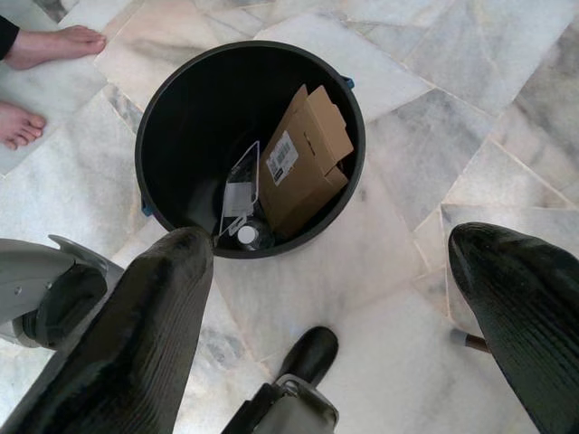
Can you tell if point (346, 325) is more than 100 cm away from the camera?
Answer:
no
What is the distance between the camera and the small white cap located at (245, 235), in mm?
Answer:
598 mm
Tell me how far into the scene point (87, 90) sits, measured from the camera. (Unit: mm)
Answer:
867 mm
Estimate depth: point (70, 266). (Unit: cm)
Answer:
34.6 cm
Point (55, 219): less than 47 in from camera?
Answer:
yes
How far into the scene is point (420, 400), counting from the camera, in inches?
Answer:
25.7 in
